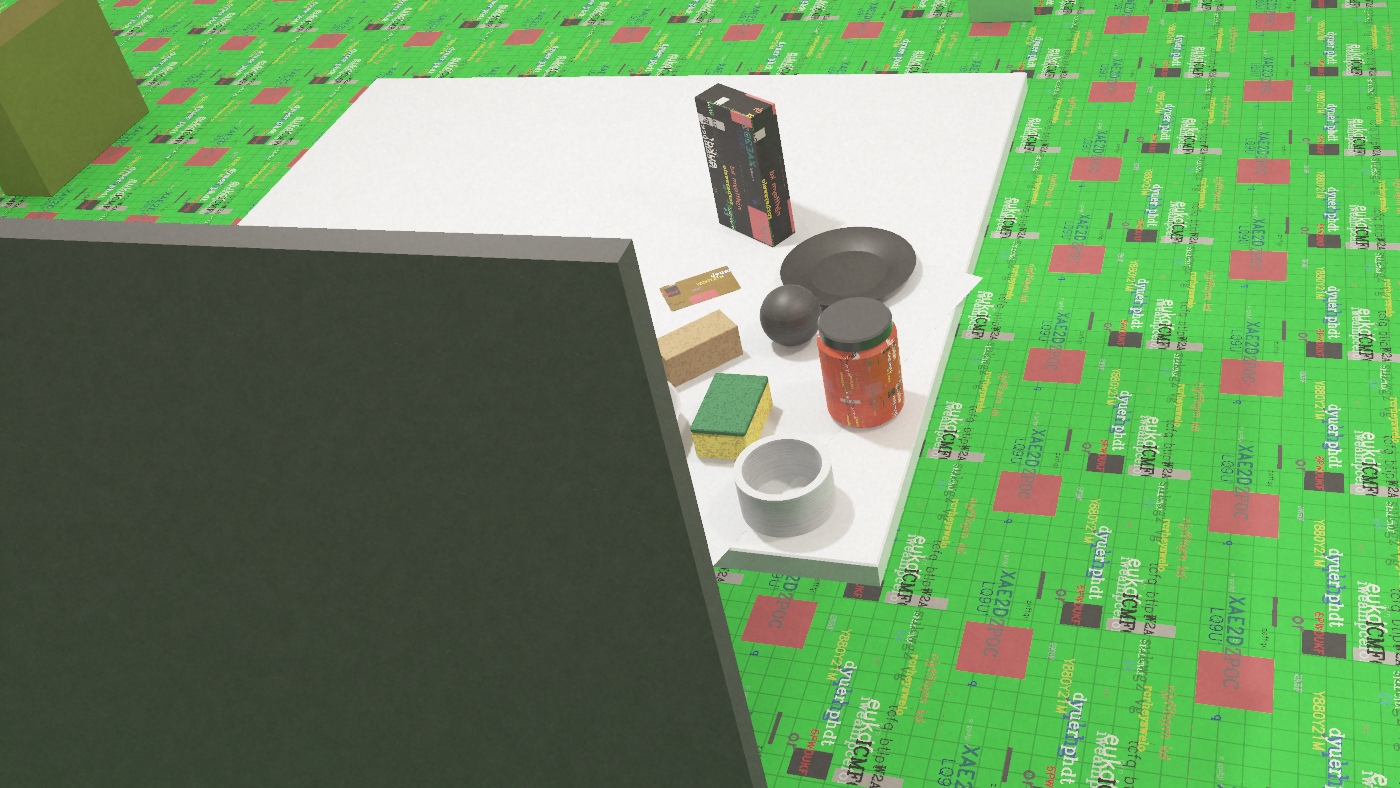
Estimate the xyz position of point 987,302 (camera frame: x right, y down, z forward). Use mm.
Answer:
(544, -173, 2684)

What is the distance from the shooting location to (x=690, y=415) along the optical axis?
4.852 feet

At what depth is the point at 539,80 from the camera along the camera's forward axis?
2.15 meters

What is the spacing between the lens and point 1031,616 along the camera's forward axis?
2089 millimetres

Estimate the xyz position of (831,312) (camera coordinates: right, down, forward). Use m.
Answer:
(0.128, -0.079, 1.384)

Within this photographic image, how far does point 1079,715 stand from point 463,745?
1.17 m

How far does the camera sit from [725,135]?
1.64m

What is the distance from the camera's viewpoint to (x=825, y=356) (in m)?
1.37

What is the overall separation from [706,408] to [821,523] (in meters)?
0.18

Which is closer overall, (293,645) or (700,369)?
(293,645)

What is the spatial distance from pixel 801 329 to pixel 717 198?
0.30 meters

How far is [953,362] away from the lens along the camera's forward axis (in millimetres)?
2567

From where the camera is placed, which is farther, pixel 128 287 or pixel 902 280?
pixel 902 280

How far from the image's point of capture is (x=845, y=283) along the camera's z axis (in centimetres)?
160.3

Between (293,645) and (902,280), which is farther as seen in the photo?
(902,280)

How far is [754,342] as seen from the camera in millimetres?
1556

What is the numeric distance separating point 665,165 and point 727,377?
0.53m
